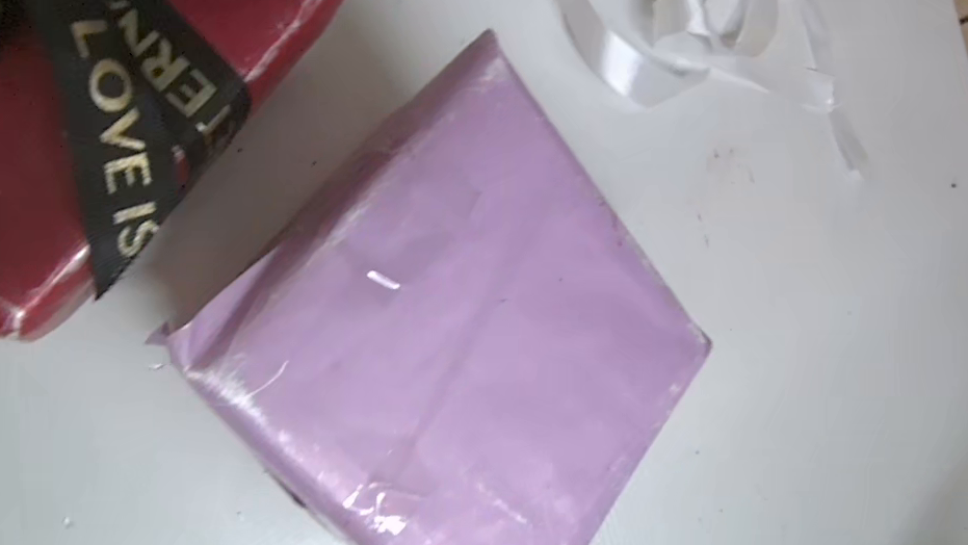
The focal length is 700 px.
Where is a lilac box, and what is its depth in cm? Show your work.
Pixel: (448, 358)
Edge pixels: (323, 520), (621, 225)
Size in the image = √((621 - 323)² + (520 - 225)²) = 419 px
Actual size ≈ 13.2 cm
Distance from the camera = focal length · actual size / size in the image = 700 · 13.2 / 419 = 22.1 cm
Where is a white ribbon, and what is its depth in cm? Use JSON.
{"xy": [650, 46], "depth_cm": 36.1}
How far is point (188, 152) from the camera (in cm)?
18.2
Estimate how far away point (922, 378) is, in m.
0.456
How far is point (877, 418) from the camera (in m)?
0.429
